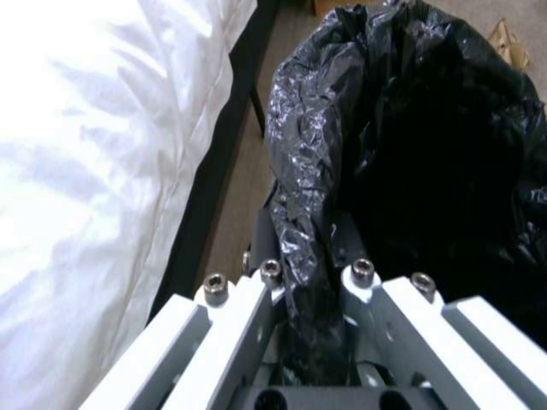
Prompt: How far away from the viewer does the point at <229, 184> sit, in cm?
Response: 88.6

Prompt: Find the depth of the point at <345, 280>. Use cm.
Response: 9.2

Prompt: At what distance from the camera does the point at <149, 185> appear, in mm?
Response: 335

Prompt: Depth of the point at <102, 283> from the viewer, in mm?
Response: 268

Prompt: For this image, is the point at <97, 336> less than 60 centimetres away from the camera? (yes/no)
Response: Yes.

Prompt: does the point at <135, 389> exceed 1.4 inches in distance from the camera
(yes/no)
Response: Yes.

